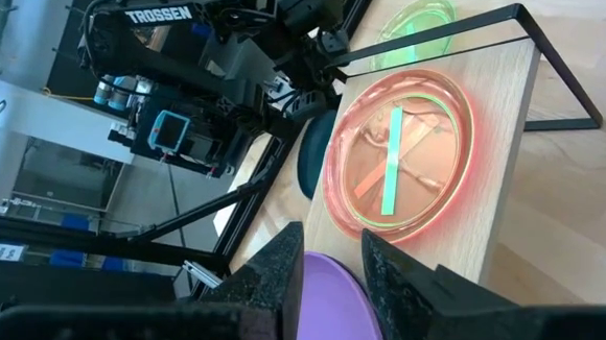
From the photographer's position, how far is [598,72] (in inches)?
12.91

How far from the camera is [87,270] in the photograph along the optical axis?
9.695 ft

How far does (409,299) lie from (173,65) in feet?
1.96

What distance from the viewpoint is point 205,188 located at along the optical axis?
3.31m

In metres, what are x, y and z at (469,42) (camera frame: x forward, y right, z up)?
(0.281, 0.137, 0.105)

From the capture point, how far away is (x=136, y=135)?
2606 mm

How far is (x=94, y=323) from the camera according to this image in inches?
1.38

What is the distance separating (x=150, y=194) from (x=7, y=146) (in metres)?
1.83

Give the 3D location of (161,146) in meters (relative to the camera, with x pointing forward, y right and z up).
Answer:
(2.631, -1.118, 0.185)

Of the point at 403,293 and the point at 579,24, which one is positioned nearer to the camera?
the point at 403,293

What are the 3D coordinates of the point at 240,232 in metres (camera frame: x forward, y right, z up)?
(0.786, -0.147, -0.146)

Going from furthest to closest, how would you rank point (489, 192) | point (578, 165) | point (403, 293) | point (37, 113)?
point (37, 113) → point (578, 165) → point (489, 192) → point (403, 293)

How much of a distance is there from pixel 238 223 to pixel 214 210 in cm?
8.5

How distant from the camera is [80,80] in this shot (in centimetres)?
426.9

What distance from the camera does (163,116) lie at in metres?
2.56

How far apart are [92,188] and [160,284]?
2.30m

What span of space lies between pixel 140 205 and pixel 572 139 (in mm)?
5072

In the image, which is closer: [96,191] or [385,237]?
[385,237]

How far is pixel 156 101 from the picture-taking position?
8.523 ft

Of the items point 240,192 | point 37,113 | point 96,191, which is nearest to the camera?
point 240,192

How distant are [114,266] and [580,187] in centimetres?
436.1

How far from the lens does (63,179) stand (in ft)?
14.90

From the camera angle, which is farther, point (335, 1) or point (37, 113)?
point (37, 113)
